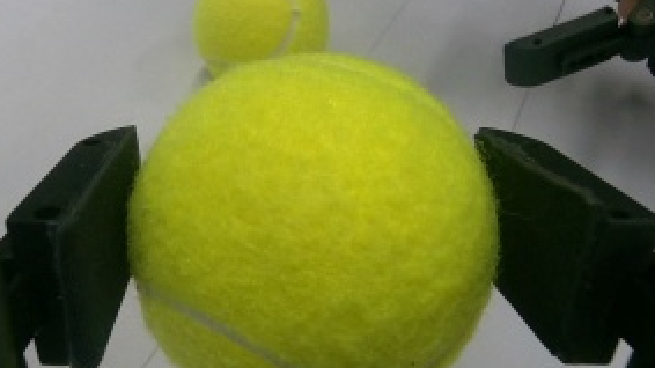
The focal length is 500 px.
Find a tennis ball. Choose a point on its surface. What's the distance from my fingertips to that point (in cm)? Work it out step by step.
Where the fingertips would meet: pixel (295, 184), depth ≈ 10.8 cm
Tennis ball: pixel (311, 223), depth ≈ 5.9 cm
Forward = object depth - fingertip depth = 5.9 - 10.8 = -4.9 cm
Right of the fingertips ≈ 0.0 cm
Down from the fingertips ≈ 0.7 cm
Distance = √(forward² + right² + down²) = √((-4.9)² + 0.0² + 0.7²) = 4.9 cm
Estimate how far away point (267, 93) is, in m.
0.07
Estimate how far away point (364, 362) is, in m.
0.06
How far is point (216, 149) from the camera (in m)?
0.06
